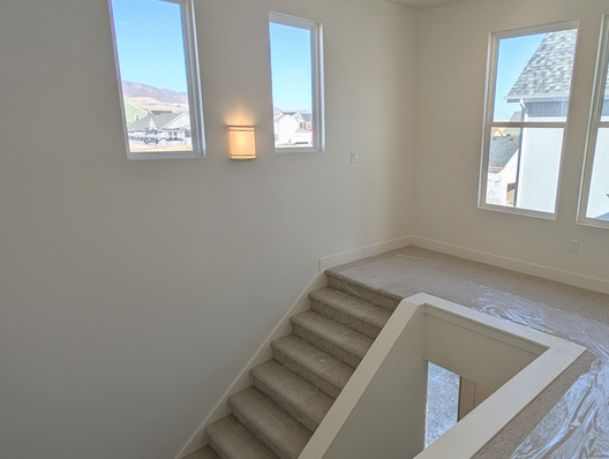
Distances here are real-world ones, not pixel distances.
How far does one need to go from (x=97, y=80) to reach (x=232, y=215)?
4.00 feet

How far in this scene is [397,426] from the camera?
3.11 metres

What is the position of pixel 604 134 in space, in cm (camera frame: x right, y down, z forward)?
(247, -78, 305)

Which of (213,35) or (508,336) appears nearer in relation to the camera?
(508,336)

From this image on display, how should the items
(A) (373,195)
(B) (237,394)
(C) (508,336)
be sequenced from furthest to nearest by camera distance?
1. (A) (373,195)
2. (B) (237,394)
3. (C) (508,336)

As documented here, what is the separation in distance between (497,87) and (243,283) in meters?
2.98

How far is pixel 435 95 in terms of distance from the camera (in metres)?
4.31

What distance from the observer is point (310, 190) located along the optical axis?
3.87 metres

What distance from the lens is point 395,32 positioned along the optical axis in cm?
419

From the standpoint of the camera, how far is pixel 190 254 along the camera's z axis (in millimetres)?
3300

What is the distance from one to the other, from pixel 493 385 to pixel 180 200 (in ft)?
8.34

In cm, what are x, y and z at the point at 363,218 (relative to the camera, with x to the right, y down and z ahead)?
(68, -11, 434)

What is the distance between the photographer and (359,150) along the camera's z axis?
163 inches

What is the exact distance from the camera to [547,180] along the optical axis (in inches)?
138

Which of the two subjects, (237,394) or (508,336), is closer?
(508,336)

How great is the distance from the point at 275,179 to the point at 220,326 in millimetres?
1283

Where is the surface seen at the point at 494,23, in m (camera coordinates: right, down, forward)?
(1.80, -1.91, 3.68)

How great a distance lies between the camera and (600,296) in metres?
3.13

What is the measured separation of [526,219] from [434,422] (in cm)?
313

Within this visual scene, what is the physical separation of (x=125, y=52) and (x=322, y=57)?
5.11ft

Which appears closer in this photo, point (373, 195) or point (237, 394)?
point (237, 394)

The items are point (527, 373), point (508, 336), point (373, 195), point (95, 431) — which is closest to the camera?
point (527, 373)

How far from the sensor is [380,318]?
3390mm
